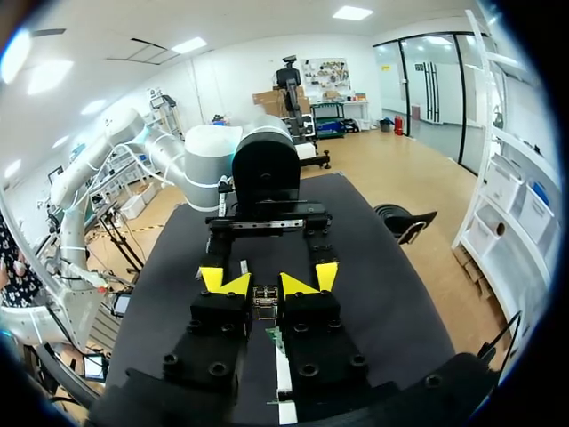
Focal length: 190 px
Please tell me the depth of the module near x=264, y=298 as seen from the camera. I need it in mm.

102 millimeters

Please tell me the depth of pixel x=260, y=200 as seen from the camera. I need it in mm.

196 millimeters

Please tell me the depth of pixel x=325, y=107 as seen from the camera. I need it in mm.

3509 millimeters

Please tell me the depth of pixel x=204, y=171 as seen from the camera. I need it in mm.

306 millimeters

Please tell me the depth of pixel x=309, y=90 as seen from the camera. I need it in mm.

3384 millimeters

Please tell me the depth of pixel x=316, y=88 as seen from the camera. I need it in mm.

3376 millimeters

